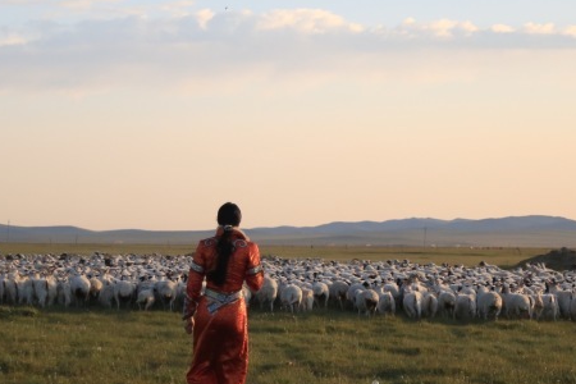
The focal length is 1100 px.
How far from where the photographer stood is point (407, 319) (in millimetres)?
27310

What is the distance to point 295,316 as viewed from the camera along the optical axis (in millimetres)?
26872

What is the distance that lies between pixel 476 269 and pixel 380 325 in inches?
857

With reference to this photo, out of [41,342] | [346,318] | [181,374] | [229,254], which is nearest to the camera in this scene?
[229,254]

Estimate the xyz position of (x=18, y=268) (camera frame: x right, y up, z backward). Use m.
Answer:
(-9.99, -2.84, -41.65)

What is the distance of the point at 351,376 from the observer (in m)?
16.6

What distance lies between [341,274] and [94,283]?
28.2 feet

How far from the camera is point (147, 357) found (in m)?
18.6

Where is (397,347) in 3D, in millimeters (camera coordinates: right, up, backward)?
(2065, -2935, -20665)

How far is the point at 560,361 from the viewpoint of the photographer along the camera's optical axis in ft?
61.8

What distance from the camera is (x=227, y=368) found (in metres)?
12.3

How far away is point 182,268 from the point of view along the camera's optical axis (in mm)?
40646

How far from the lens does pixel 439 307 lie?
94.8 feet

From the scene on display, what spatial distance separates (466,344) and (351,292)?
27.7ft

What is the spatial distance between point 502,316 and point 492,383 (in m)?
13.3

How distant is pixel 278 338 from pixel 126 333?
3.22m

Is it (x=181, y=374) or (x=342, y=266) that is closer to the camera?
(x=181, y=374)

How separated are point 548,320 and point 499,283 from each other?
568 centimetres

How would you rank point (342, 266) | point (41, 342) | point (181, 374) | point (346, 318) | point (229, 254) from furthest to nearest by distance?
point (342, 266) → point (346, 318) → point (41, 342) → point (181, 374) → point (229, 254)

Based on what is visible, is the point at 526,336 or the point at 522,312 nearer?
the point at 526,336

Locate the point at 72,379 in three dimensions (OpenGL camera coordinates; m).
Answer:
(-3.00, -2.62, -15.58)

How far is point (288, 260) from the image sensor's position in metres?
52.6

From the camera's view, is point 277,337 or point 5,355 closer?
point 5,355
